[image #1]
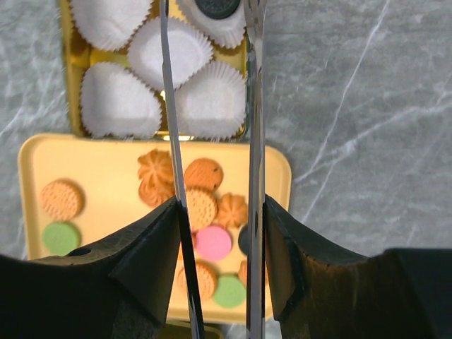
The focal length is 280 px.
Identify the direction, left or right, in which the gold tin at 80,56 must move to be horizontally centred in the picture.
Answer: right
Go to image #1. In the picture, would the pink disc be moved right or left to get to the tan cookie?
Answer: left
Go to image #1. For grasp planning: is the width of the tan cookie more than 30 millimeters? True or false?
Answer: true
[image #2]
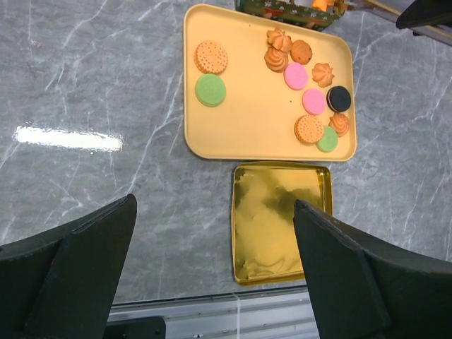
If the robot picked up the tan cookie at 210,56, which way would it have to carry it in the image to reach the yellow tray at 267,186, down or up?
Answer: down
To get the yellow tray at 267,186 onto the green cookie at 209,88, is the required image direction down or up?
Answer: up
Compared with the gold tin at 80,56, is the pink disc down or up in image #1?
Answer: down
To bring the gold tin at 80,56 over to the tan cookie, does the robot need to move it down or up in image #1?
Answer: down
